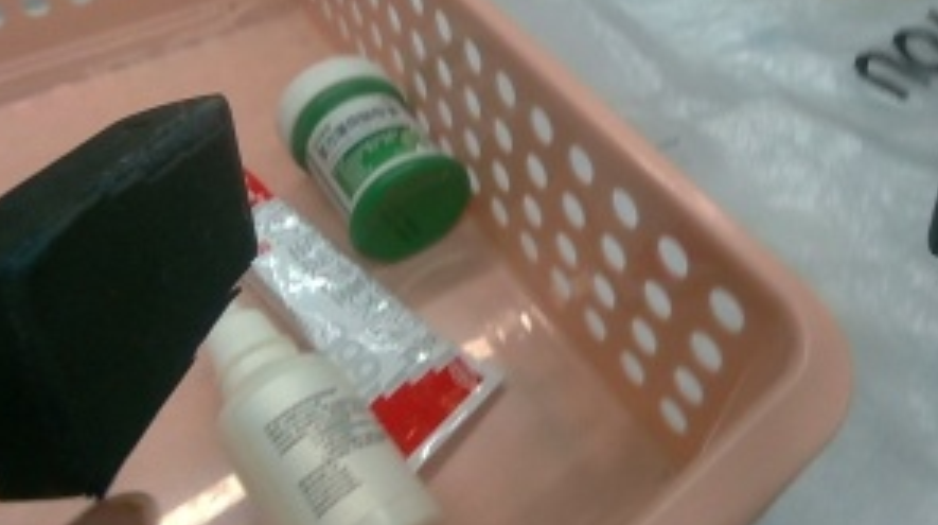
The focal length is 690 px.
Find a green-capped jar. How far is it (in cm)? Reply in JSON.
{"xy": [373, 160], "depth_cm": 19.4}
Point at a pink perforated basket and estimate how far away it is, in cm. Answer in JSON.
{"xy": [647, 259], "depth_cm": 14.8}
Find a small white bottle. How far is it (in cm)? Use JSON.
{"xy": [313, 450], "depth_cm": 14.8}
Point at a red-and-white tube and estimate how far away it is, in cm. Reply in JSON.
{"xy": [360, 319], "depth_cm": 18.8}
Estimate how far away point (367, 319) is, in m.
0.19
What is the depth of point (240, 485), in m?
0.17
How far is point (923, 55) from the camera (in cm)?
29.8
